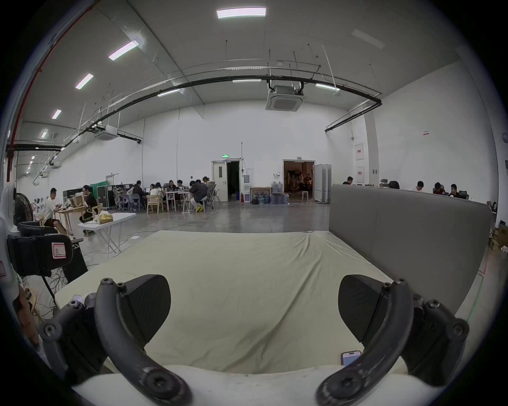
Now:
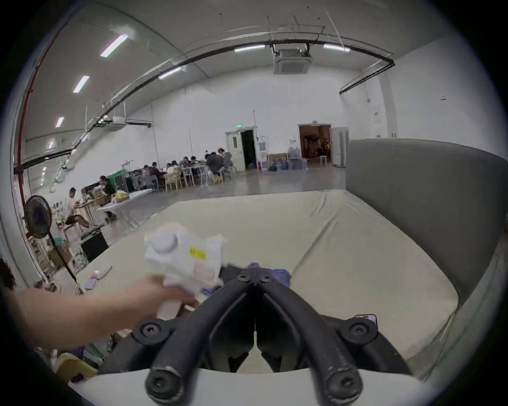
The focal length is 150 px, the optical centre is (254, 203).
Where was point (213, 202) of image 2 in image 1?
[197, 237]
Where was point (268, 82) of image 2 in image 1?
[259, 115]
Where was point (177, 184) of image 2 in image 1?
[159, 207]
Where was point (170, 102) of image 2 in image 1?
[163, 121]
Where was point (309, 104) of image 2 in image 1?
[296, 140]
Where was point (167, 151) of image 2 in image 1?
[152, 171]
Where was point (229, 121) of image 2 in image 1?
[217, 150]
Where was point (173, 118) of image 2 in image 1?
[163, 138]
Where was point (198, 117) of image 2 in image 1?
[188, 142]
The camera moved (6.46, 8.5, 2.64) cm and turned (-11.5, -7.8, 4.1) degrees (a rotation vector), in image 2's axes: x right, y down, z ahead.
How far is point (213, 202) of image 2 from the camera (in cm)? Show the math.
Match in image 1: (197, 237)
Lens distortion: small
Corrected for the turn = (197, 237) rotated by (11.5, 7.8, -4.1) degrees = (222, 209)
Disparity in x = 222 - 213 = 9 px, too small to triangulate
Depth by eye: about 148.9 cm
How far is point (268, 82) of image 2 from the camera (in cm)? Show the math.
Match in image 1: (259, 115)
Lens distortion: too large to triangulate
Depth by eye: about 550.2 cm
